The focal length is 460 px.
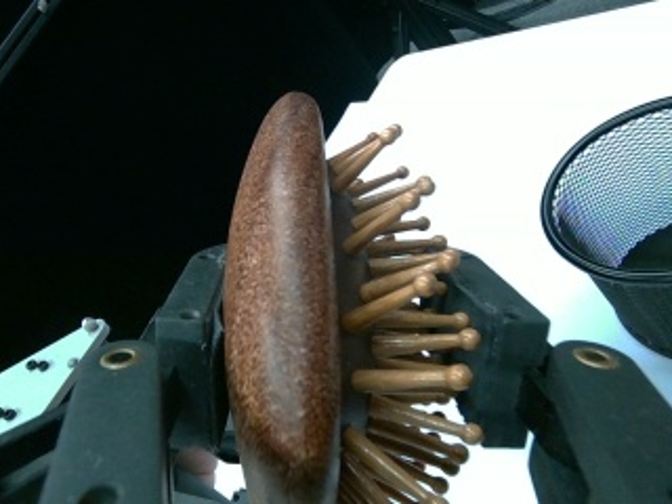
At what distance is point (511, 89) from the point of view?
0.424 metres

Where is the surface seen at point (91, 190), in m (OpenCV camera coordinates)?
(-0.612, -0.155, 1.087)

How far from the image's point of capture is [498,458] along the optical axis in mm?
274

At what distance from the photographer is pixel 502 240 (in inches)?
13.72

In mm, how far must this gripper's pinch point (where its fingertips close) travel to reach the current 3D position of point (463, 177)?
323

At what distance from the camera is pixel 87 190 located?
1079 mm

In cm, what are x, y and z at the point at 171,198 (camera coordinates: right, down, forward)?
(-45.9, -14.9, 123.1)

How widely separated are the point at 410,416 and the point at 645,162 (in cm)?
21.8

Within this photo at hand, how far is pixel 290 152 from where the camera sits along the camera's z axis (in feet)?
0.247

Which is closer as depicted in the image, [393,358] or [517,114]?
[393,358]

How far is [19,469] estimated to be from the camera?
0.060 metres

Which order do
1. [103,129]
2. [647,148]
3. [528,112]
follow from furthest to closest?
[103,129] > [528,112] > [647,148]

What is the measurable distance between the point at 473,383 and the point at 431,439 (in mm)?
13

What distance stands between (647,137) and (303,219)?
218mm

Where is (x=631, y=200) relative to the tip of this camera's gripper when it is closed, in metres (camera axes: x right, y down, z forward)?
(0.156, -0.033, 0.141)

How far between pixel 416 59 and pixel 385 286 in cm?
57.6

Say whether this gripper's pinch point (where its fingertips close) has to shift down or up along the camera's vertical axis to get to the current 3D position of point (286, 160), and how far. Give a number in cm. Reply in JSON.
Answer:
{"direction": "up", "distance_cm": 2.1}

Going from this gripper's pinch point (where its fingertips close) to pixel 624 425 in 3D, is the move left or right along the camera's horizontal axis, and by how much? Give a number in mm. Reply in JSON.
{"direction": "right", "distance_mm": 38}

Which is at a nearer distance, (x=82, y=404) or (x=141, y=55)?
(x=82, y=404)

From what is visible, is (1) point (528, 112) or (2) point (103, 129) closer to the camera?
(1) point (528, 112)

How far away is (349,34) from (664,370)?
150.2cm

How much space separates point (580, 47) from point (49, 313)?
1.186m

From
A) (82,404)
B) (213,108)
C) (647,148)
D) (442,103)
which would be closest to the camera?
(82,404)

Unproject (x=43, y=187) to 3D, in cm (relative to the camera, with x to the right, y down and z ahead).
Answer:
(-69.1, -15.1, 101.2)

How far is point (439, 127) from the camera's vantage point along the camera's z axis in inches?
18.17

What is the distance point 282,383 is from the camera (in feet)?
0.197

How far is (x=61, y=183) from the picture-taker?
1037mm
